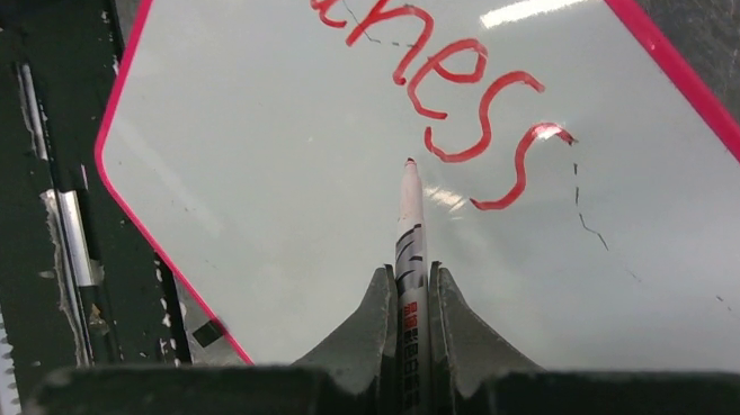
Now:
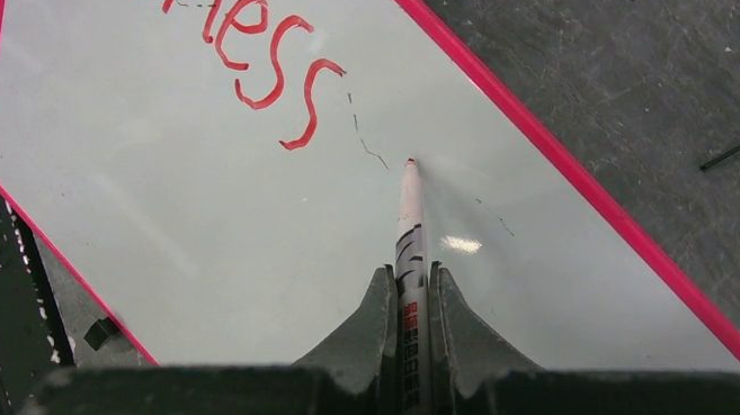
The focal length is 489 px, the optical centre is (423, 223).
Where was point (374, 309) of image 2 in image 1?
on the gripper
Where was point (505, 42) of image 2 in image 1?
hidden
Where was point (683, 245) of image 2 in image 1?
out of view
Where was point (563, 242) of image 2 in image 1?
out of view
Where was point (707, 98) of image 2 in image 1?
out of view
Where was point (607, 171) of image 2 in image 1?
out of view
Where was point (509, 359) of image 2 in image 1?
on the gripper
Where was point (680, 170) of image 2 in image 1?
out of view
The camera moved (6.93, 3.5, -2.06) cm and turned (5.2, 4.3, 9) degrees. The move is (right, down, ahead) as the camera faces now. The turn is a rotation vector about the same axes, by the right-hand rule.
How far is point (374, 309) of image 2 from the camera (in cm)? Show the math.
Match in image 1: it moves with the camera, so can't triangulate
Depth ≈ 10.4 cm
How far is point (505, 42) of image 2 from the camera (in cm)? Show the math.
Match in image 1: hidden, so can't triangulate
Depth ≈ 40.5 cm
